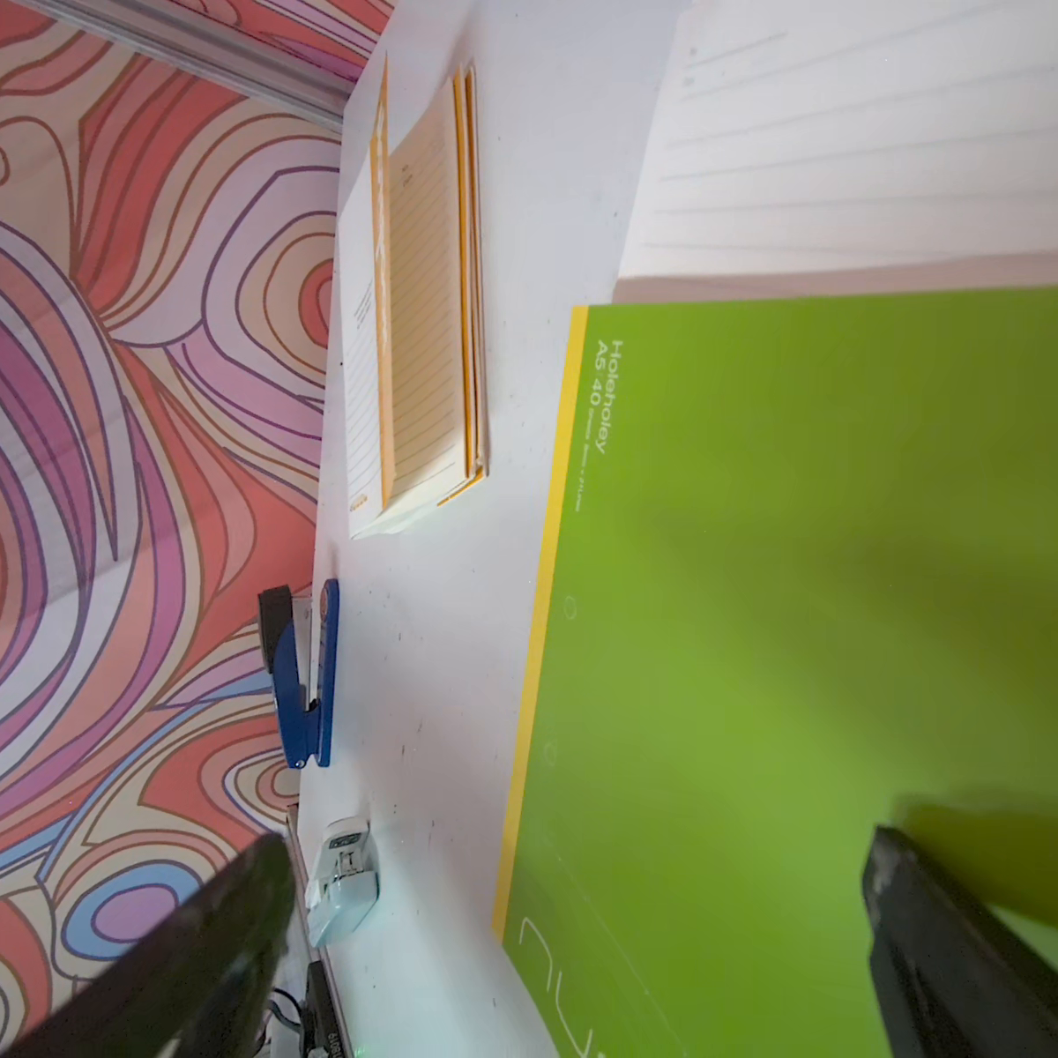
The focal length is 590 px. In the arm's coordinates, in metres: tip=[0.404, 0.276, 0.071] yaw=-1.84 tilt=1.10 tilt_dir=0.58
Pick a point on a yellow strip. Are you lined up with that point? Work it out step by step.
Yellow strip: pixel (579, 314)
Going straight down, the gripper lands at: (795, 815)
Error right in the picture ≈ -0.072 m
Error up in the picture ≈ 0.135 m
Picture right, in the arm's axes = (cos(yaw), sin(yaw)) = (cos(-1.84), sin(-1.84)) = (-0.266, -0.964)
Picture up, in the arm's axes = (-sin(yaw), cos(yaw)) = (0.964, -0.266)
Move = error right × picture right + error up × picture up = -0.072 × (-0.266, -0.964) + 0.135 × (0.964, -0.266) = (0.149, 0.033) m
Goal = tip + move = (0.404, 0.276) + (0.149, 0.033) = (0.553, 0.309) m
Distance to move = √(0.149² + 0.033²) = 0.153 m
Lined up (within 0.02 m)? 0.153 ≥ 0.02, so no
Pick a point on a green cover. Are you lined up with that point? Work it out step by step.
Green cover: pixel (914, 516)
Going straight down, the gripper lands at: (795, 815)
Error right in the picture ≈ 0.032 m
Error up in the picture ≈ 0.054 m
Picture right, in the arm's axes = (cos(yaw), sin(yaw)) = (cos(-1.84), sin(-1.84)) = (-0.266, -0.964)
Picture up, in the arm's axes = (-sin(yaw), cos(yaw)) = (0.964, -0.266)
Move = error right × picture right + error up × picture up = 0.032 × (-0.266, -0.964) + 0.054 × (0.964, -0.266) = (0.044, -0.045) m
Goal = tip + move = (0.404, 0.276) + (0.044, -0.045) = (0.448, 0.231) m
Distance to move = √(0.044² + (-0.045)²) = 0.063 m
Lined up (within 0.02 m)? 0.063 ≥ 0.02, so no
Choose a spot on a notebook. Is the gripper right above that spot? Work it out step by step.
Notebook: pixel (409, 270)
Going straight down, the gripper lands at: (795, 815)
Error right in the picture ≈ -0.225 m
Error up in the picture ≈ 0.223 m
Picture right, in the arm's axes = (cos(yaw), sin(yaw)) = (cos(-1.84), sin(-1.84)) = (-0.266, -0.964)
Picture up, in the arm's axes = (-sin(yaw), cos(yaw)) = (0.964, -0.266)
Move = error right × picture right + error up × picture up = -0.225 × (-0.266, -0.964) + 0.223 × (0.964, -0.266) = (0.275, 0.158) m
Goal = tip + move = (0.404, 0.276) + (0.275, 0.158) = (0.679, 0.434) m
Distance to move = √(0.275² + 0.158²) = 0.317 m
Lined up (within 0.02 m)? 0.317 ≥ 0.02, so no
